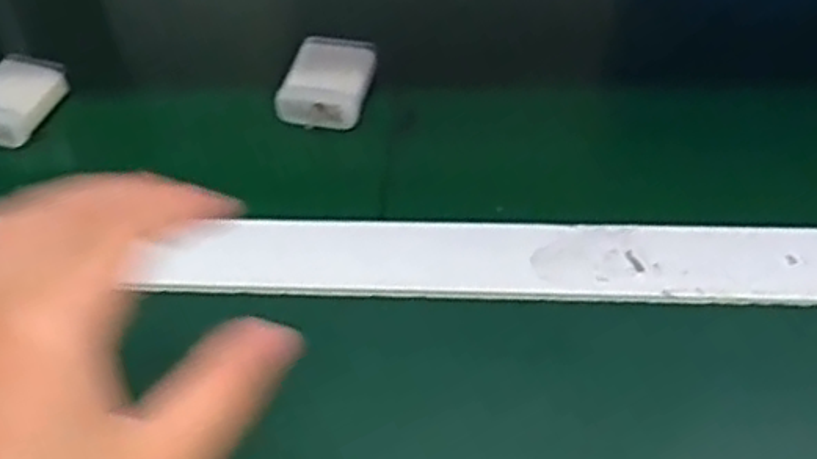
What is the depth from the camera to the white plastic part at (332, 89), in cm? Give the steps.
Edges: (280, 83), (371, 83)
Actual size across the view ≈ 4.8 cm
Size in the image = 371 - 280 = 91 px
Focal length ≈ 920 px
Distance from the camera = focal length × actual size / size in the image = 920 × 4.8 / 91 = 48.5 cm
